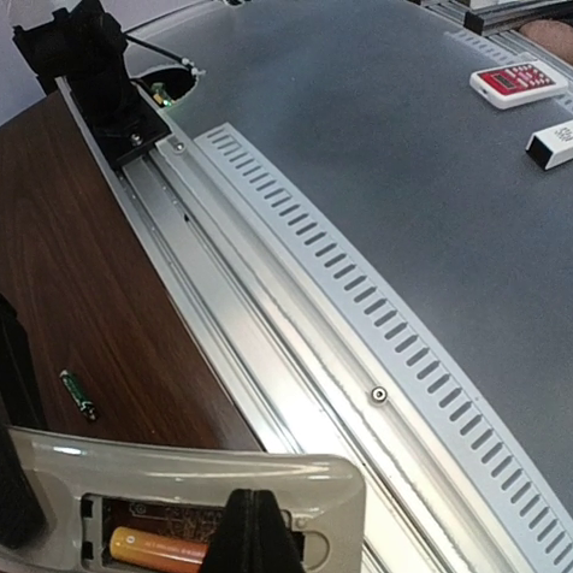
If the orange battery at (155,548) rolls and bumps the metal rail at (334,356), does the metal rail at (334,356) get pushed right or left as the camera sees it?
Right.
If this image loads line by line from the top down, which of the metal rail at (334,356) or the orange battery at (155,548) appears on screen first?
The metal rail.
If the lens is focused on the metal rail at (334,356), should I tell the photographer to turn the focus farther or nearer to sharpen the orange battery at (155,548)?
Nearer.
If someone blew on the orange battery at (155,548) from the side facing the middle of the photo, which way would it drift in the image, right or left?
Left.
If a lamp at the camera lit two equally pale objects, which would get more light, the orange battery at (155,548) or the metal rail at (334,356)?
The orange battery.
